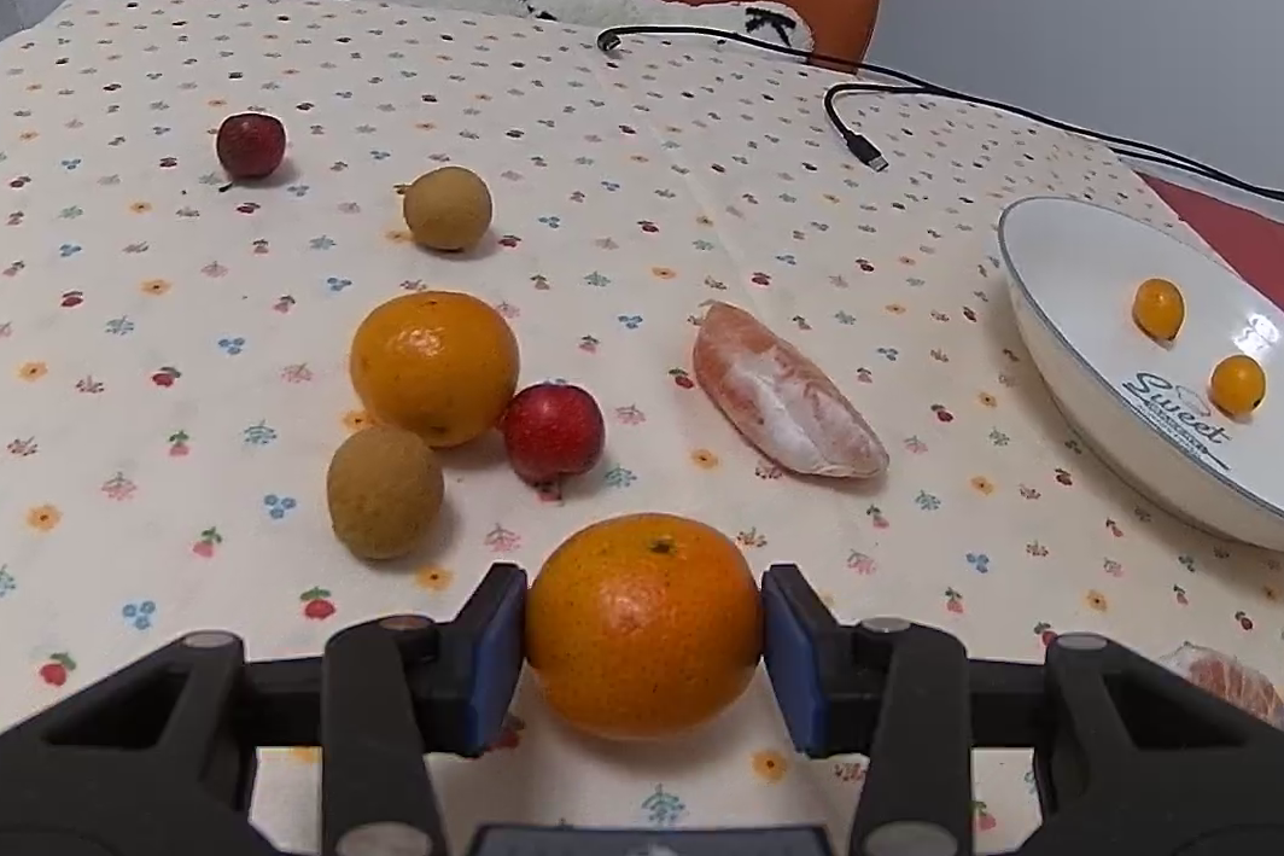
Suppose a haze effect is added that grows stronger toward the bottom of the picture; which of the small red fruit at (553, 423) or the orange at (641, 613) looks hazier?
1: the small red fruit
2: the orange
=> 2
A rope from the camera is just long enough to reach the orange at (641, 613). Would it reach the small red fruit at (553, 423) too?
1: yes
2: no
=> 2
